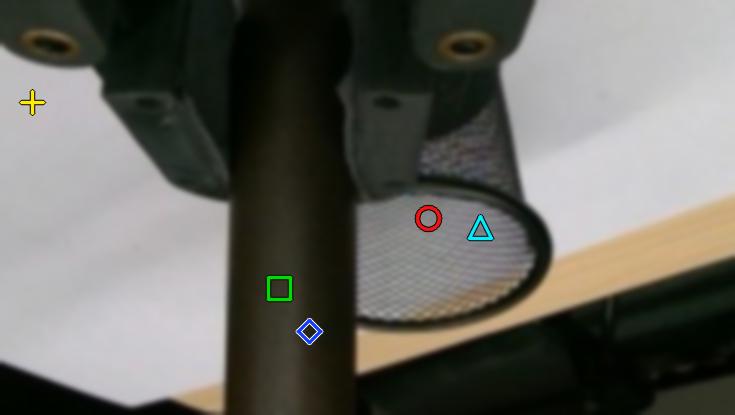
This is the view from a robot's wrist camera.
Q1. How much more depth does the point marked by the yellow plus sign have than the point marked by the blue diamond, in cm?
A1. Approximately 20.8cm

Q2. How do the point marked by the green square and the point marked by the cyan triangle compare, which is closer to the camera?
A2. The point marked by the green square

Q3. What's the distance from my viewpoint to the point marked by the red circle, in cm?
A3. Approximately 27.1cm

